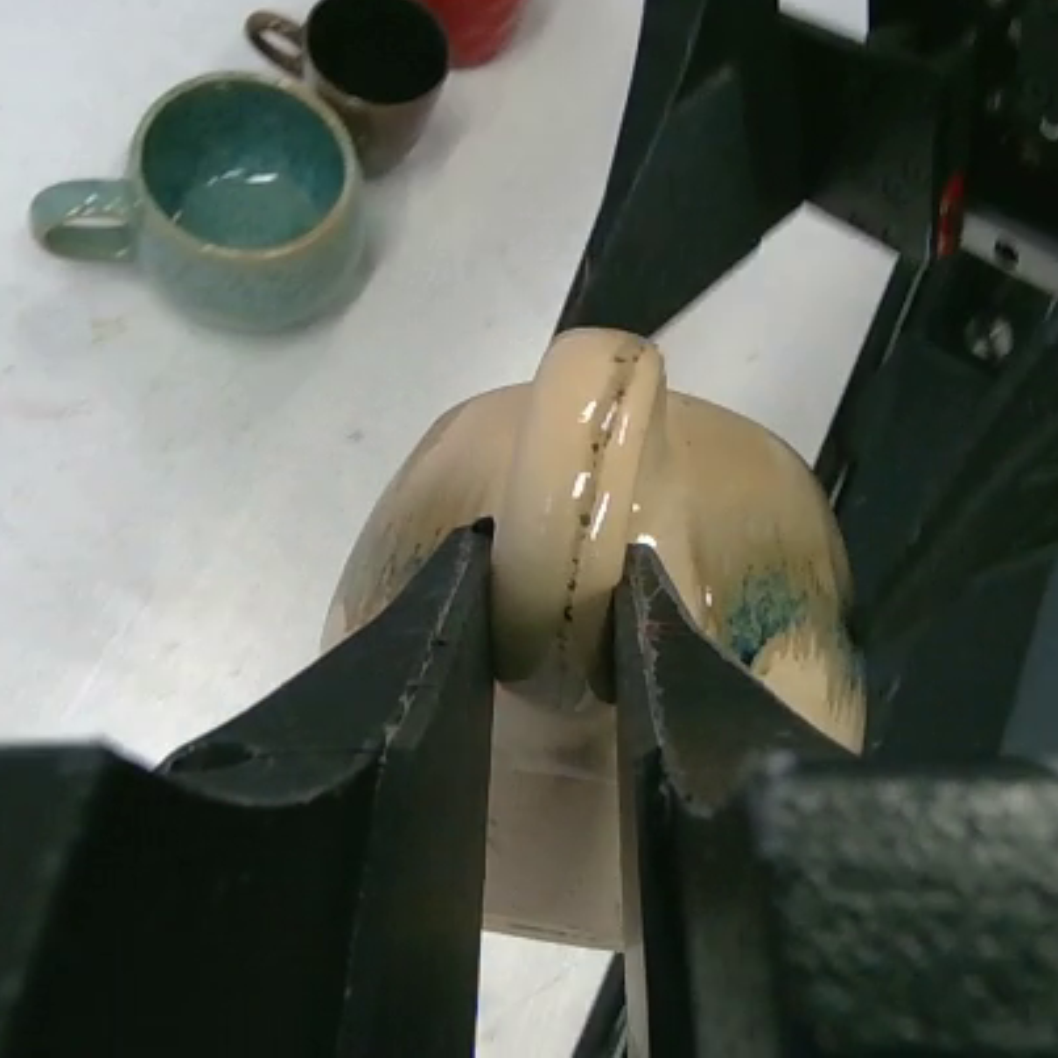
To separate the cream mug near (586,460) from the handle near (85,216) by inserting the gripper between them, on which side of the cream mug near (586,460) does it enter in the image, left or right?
left
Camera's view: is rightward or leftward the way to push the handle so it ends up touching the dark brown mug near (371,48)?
rightward
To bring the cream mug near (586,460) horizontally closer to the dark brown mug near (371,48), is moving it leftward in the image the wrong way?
no
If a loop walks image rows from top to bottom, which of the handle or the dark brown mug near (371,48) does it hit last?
the handle
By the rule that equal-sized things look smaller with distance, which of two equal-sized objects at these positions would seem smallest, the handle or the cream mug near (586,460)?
the handle
